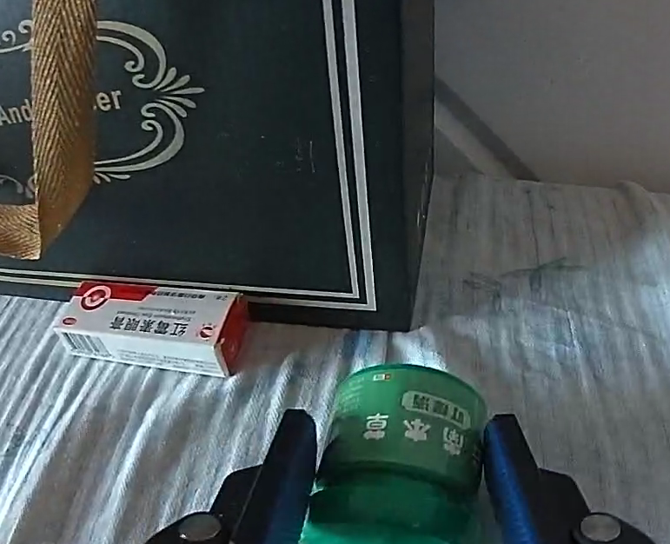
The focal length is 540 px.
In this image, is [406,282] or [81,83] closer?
[81,83]

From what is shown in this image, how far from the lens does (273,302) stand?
0.19 m

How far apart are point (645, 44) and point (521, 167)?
92 millimetres

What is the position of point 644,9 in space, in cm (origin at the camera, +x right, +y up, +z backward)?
(13.8, 12.4, -19.4)

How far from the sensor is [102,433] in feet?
0.54

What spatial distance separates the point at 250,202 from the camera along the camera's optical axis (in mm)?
159

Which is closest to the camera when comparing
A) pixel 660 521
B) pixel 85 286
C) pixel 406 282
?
pixel 660 521

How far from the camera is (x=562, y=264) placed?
0.661 ft

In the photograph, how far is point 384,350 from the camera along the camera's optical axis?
17.9cm

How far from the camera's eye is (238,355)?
184mm

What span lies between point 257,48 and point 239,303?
90mm

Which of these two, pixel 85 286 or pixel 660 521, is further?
pixel 85 286

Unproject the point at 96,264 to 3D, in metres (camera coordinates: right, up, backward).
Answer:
(-0.092, 0.003, -0.192)

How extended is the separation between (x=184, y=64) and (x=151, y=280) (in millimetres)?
87

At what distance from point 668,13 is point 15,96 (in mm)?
268

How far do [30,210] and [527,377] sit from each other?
0.18 metres

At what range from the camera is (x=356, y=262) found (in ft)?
0.55

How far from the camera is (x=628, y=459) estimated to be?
0.13 metres

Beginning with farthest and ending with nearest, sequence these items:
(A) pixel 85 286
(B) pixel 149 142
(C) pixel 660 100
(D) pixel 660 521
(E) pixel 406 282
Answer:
(C) pixel 660 100
(A) pixel 85 286
(E) pixel 406 282
(B) pixel 149 142
(D) pixel 660 521

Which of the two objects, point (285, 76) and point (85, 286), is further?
point (85, 286)

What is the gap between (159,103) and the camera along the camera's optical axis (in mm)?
141

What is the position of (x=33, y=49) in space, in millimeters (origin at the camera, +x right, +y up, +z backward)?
(-78, 57, -113)

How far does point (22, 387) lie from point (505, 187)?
232mm
